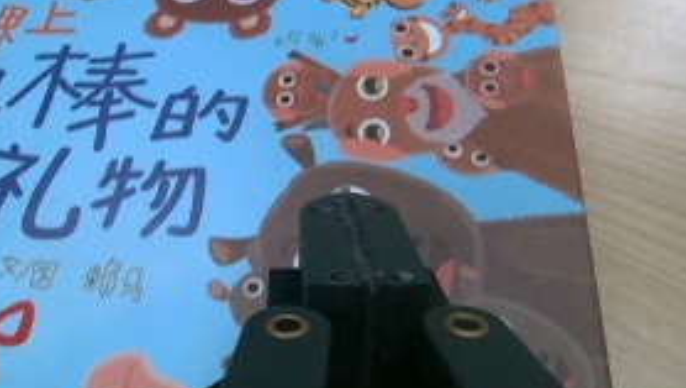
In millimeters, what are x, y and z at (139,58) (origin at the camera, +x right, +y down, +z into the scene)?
(-60, -40, 154)

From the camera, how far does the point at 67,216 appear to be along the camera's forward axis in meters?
0.128

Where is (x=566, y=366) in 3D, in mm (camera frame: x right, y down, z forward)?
(43, 34, 107)

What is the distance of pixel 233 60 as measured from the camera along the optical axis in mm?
151

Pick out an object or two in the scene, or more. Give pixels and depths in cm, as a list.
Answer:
- cover [85,122]: 14.3 cm

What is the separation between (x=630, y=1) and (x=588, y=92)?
0.044 m

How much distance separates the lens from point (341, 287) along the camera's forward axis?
0.245 ft

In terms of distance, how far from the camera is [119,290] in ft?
0.385

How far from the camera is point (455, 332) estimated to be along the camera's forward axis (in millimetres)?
70

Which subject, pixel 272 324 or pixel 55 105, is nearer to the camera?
pixel 272 324

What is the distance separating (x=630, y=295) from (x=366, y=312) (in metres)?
0.089

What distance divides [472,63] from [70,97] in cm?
11.2

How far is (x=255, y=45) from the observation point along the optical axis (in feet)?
0.505

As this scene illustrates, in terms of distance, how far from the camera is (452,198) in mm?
126

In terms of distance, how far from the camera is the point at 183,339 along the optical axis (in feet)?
0.366

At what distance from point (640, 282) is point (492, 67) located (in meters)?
0.065

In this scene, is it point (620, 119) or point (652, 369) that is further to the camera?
point (620, 119)

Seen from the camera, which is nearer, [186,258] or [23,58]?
[186,258]
